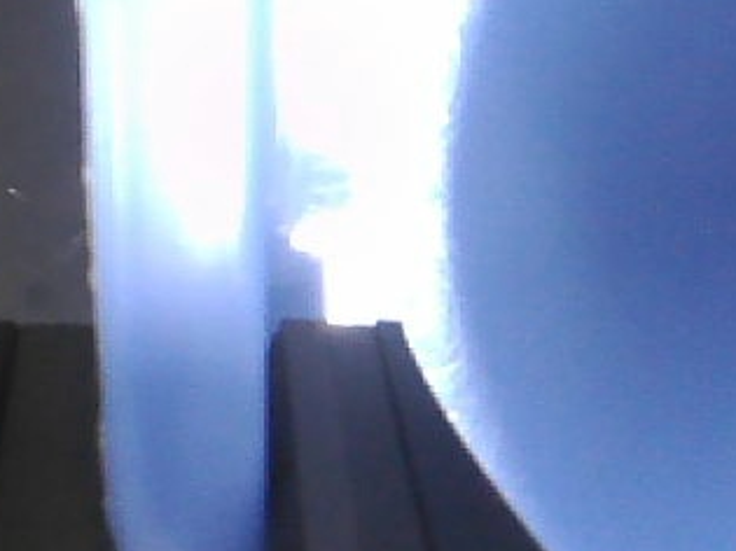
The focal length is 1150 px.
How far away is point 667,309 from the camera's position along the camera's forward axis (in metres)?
0.173

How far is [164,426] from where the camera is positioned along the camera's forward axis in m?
0.089

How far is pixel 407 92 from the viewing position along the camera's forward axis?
162mm

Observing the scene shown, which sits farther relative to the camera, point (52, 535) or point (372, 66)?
point (372, 66)

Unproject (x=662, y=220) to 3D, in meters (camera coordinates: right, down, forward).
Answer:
(0.040, -0.008, 0.170)

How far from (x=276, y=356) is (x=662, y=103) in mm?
87

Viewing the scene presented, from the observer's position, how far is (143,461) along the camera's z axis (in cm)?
8.9

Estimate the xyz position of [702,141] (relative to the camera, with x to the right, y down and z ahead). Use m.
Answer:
(0.045, -0.019, 0.167)

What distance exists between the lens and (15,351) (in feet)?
0.317

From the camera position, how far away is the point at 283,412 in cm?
9.3

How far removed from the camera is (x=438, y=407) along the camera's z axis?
0.096 metres

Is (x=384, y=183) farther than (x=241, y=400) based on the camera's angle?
Yes

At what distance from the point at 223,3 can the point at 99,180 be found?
0.016 m

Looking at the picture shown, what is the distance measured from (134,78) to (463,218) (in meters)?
0.093

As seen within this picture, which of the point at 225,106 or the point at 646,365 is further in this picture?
the point at 646,365

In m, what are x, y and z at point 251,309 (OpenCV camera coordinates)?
(-0.009, 0.003, 0.089)

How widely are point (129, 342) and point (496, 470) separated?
3.94 inches

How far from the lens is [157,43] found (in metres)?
0.079

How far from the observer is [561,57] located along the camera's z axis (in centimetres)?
16.1

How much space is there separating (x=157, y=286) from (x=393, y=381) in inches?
0.90
